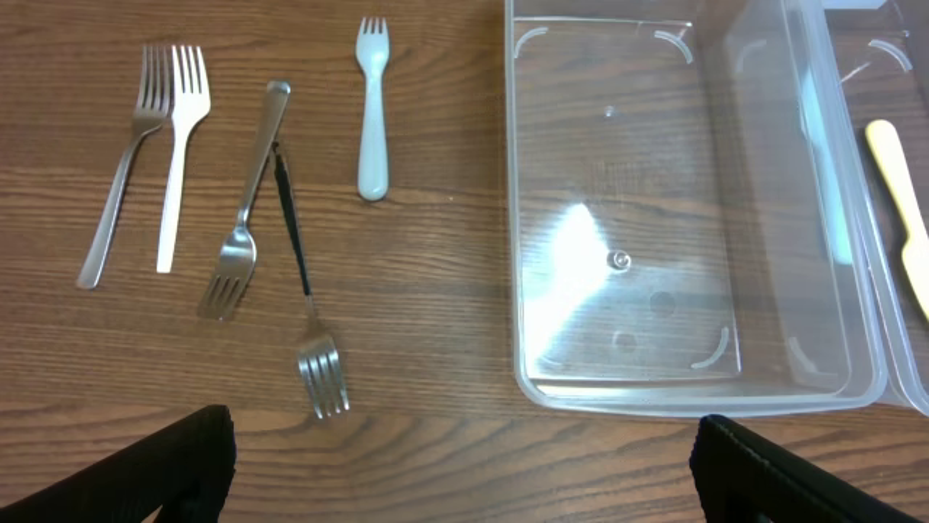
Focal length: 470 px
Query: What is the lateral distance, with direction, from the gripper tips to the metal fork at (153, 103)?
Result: 237 millimeters left
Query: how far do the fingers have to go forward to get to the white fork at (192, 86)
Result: Approximately 309 millimeters
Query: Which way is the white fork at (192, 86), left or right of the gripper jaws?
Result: Left
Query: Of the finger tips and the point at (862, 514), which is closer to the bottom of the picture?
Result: The point at (862, 514)
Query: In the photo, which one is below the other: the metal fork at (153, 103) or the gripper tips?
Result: The gripper tips
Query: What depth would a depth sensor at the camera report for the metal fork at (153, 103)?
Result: Approximately 353 millimeters
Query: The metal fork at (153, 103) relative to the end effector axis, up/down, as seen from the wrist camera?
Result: 25 millimeters up
